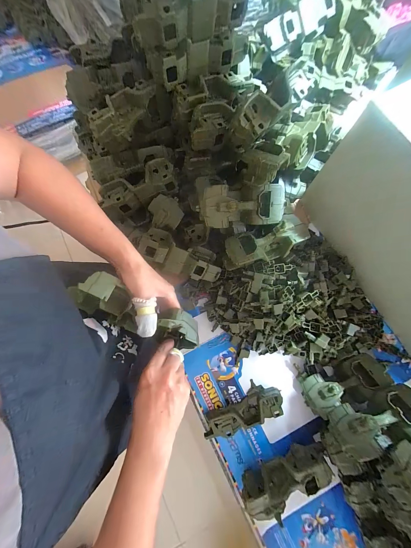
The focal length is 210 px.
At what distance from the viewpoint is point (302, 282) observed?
428mm

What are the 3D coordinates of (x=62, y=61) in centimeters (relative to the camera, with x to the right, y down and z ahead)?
(-83.4, -124.2, 120.1)

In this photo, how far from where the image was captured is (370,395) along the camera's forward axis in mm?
408

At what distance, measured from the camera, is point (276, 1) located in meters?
0.545

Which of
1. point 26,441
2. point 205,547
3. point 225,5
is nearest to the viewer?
point 26,441

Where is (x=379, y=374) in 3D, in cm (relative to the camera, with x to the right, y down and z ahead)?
(35.7, 20.6, 42.0)

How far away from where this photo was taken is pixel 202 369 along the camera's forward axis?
0.496m

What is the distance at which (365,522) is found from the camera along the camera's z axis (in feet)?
1.286

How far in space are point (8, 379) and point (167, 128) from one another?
0.524 meters

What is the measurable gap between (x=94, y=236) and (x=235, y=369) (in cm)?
41.5

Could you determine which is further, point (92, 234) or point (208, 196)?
point (208, 196)

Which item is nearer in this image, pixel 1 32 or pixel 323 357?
pixel 323 357

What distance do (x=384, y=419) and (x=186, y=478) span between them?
1355mm

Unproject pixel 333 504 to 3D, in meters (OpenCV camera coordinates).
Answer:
(0.270, 0.486, 0.432)

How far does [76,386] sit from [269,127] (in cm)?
49.1

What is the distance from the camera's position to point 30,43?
4.041ft

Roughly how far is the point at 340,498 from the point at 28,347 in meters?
0.654

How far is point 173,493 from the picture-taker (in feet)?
3.837

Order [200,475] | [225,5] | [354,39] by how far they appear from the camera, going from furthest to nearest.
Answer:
[200,475] > [354,39] > [225,5]

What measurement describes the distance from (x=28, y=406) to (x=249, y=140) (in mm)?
442

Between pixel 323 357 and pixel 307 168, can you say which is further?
pixel 307 168

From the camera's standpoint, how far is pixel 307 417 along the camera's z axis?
1.489ft

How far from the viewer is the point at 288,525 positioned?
1.403 feet
